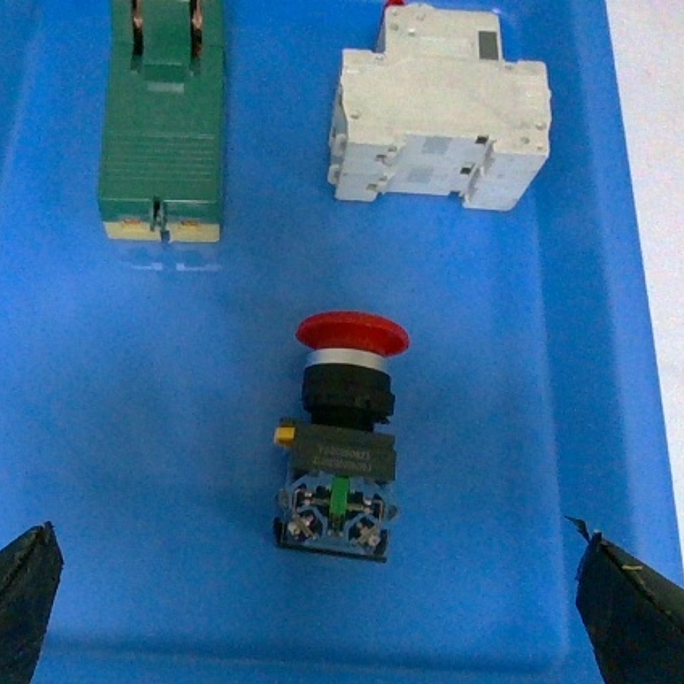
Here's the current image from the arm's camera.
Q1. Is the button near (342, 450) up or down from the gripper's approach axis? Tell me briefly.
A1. Move down.

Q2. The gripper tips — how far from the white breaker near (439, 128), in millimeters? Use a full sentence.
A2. The gap between the jaw tips and the white breaker near (439, 128) is about 179mm.

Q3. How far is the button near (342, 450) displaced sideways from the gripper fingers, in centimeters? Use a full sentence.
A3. The left-right offset of the button near (342, 450) with respect to the end effector is 1.8cm to the right.

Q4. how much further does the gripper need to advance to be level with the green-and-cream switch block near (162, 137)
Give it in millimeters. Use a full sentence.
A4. Ignoring sideways offset, the green-and-cream switch block near (162, 137) is ahead of the fingertips along the tool axis by 168mm.

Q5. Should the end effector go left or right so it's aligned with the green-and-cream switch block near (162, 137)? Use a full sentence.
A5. Relative to my fingers, the green-and-cream switch block near (162, 137) is on my left.

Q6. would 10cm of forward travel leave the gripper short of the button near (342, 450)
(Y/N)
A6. N.

